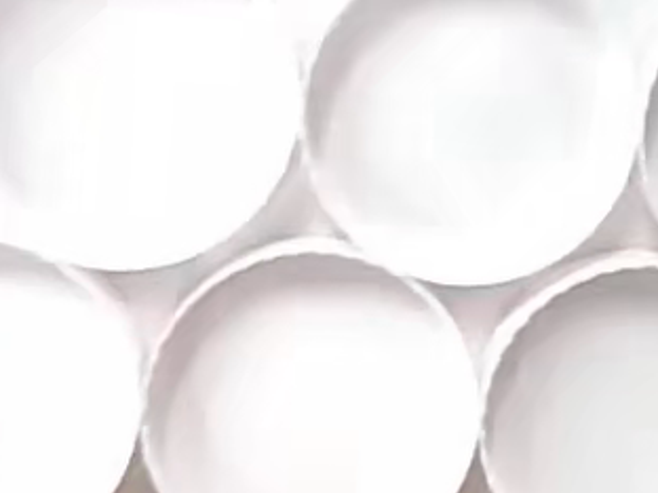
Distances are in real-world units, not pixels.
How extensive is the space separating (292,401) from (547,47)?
0.11 m

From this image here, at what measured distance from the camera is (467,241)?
0.30 meters

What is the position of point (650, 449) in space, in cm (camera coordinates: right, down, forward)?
(8.0, 5.0, 31.4)

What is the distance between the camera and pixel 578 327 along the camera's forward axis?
12.51 inches

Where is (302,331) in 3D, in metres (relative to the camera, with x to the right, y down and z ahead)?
(-0.006, 0.020, 0.315)

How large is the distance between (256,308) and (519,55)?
3.48 inches

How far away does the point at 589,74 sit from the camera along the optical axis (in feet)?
0.95

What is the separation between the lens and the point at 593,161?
0.29 m

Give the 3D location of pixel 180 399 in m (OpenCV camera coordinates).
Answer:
(-0.035, 0.036, 0.315)

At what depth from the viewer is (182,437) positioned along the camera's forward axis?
315 mm

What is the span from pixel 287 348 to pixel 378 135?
58 millimetres

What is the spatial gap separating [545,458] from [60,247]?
127mm

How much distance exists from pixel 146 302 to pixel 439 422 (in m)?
0.08

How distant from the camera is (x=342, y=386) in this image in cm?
31.5

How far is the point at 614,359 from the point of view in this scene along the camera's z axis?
317 millimetres

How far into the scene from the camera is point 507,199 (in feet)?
0.97

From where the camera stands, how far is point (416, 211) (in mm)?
299
